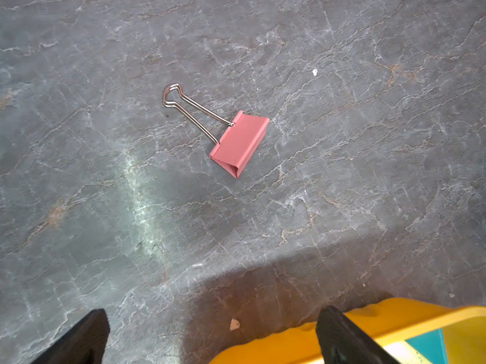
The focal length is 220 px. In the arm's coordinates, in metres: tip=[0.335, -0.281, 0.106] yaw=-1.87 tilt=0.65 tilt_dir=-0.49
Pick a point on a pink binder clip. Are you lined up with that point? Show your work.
Pink binder clip: pixel (235, 147)
Spot straight below the gripper: (197, 276)
Error right in the image ≈ 0.030 m
Error up in the image ≈ 0.101 m
Image right, in the arm's axes = (cos(yaw), sin(yaw)) = (cos(-1.87), sin(-1.87)) = (-0.295, -0.956)
Image up, in the arm's axes = (-sin(yaw), cos(yaw)) = (0.956, -0.295)
Move = error right × image right + error up × image up = 0.030 × (-0.295, -0.956) + 0.101 × (0.956, -0.295) = (0.088, -0.058) m
New position = tip + move = (0.335, -0.281) + (0.088, -0.058) = (0.423, -0.339) m
Distance to move = √(0.088² + (-0.058)²) = 0.105 m
Lined up (within 0.02 m)? 0.105 ≥ 0.02, so no
